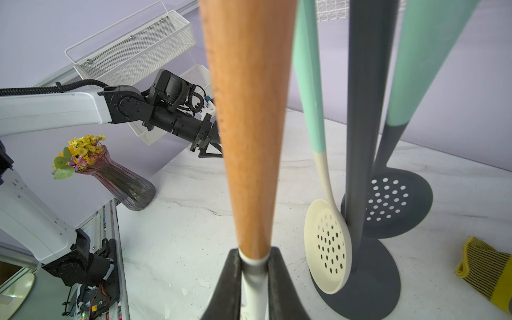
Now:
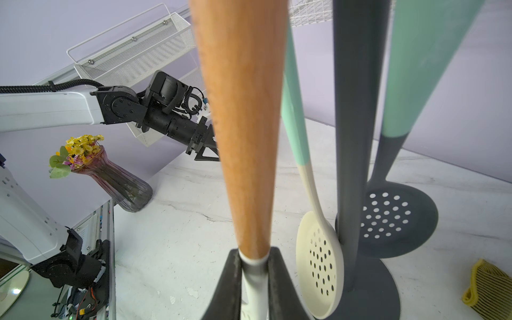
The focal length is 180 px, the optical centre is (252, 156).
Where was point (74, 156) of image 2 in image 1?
[78, 157]
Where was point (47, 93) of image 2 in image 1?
[55, 94]
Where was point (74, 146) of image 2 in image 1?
[77, 146]
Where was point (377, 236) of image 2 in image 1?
[378, 218]
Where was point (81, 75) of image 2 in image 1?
[81, 75]
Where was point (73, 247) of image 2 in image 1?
[82, 246]
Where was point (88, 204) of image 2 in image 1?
[89, 205]
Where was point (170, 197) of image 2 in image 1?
[174, 194]
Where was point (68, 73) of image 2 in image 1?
[67, 73]
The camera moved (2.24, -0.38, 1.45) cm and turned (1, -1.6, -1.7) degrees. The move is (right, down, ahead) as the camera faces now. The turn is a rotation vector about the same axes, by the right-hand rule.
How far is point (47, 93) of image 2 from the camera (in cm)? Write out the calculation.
Same point in image 1: (55, 94)
Lens distortion: small
With the camera's turn undone = (55, 94) rotated by (-1, 1.6, 1.7) degrees = (69, 94)
Parallax in x = 69 − 47 = 22 px
Pixels from centre = 69 − 252 = -183 px
Depth = (focal length × move right − pixels from centre × move ahead) ÷ parallax = (180 × 2.24 − (-183) × 1.45) ÷ 22 = (403.2 − (-265.35)) ÷ 22 = 668.55 ÷ 22 = 30.4 cm
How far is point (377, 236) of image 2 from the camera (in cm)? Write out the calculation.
Same point in image 1: (378, 218)
Lens distortion: small
With the camera's turn undone = (378, 218) rotated by (-1, 1.6, 1.7) degrees = (384, 227)
Parallax in y = 227 − 236 = -9 px, too small to triangulate
Depth by eye ≈ 21.5 cm
